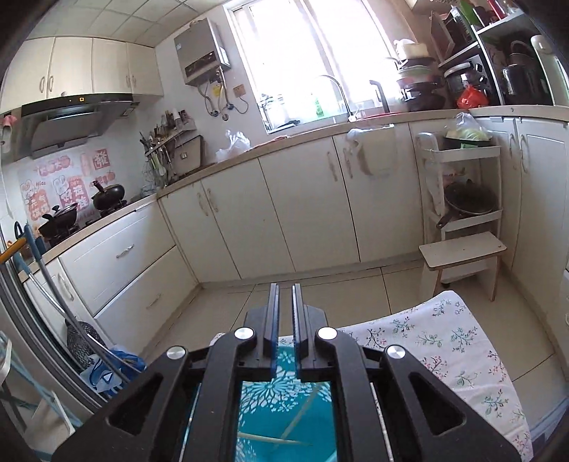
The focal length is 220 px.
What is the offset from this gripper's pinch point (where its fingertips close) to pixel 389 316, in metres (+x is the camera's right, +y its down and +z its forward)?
(0.180, 0.101, 0.205)

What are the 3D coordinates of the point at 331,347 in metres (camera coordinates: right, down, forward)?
(0.017, 0.040, 0.072)

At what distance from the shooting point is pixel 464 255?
0.601 m

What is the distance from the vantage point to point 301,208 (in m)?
1.075

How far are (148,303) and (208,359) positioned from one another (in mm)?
1278

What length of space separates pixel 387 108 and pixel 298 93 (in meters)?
0.625

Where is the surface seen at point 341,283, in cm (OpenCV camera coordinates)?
(30.2, 24.3, 114.0)

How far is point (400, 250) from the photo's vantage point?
104.5 centimetres

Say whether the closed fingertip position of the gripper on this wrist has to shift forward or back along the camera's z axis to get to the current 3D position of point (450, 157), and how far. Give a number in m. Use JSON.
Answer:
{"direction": "forward", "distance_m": 0.448}

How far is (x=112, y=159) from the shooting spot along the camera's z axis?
1.317 m

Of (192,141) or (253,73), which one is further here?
(192,141)

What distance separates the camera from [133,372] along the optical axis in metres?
0.480

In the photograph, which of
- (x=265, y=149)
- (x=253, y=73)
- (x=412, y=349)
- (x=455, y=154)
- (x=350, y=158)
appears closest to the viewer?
(x=412, y=349)

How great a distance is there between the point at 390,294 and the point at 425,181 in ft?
1.830

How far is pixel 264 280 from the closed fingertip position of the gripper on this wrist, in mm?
1237

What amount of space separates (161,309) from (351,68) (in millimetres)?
2026

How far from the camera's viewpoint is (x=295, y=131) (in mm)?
1406

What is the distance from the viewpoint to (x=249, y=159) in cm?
102.4

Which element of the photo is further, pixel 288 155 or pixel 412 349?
pixel 288 155

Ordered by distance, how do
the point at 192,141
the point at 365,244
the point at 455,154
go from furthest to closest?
the point at 192,141 → the point at 365,244 → the point at 455,154

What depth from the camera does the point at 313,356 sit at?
0.232 feet

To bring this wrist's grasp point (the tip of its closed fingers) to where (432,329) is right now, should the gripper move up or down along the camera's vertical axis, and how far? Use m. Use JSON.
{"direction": "down", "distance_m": 0.109}

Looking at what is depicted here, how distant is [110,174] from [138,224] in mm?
758

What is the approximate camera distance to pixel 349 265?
116.2 cm

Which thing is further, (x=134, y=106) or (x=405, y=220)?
(x=134, y=106)

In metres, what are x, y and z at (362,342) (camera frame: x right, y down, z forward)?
(0.123, 0.167, 0.309)

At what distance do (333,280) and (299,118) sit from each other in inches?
44.13
